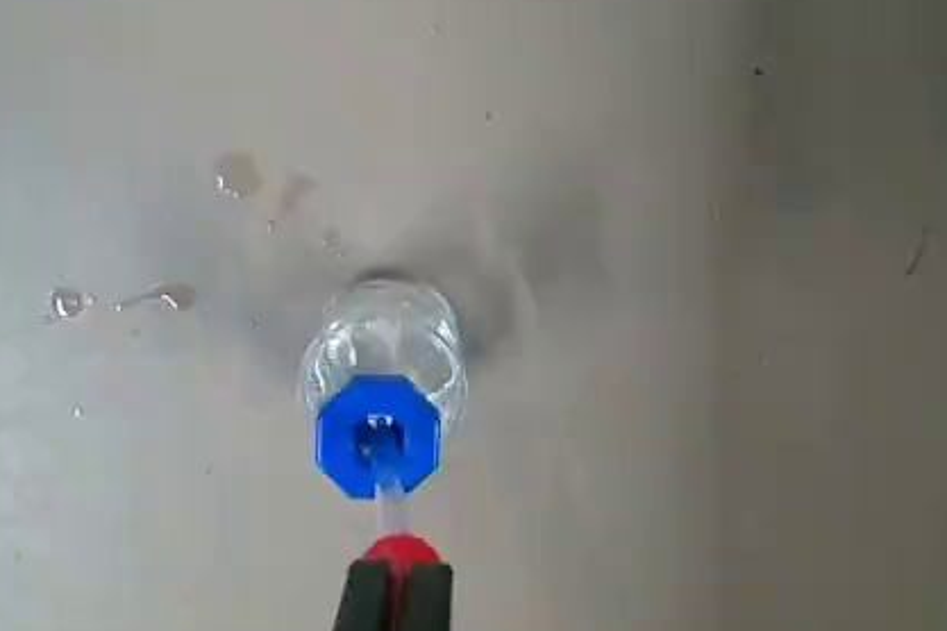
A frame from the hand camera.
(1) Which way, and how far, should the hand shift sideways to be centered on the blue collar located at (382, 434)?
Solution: left by 11 mm
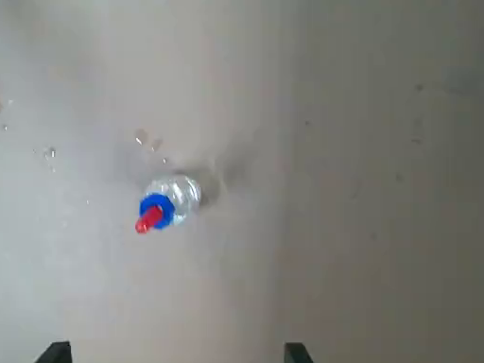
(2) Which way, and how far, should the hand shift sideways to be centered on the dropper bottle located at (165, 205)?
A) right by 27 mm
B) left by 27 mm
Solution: B
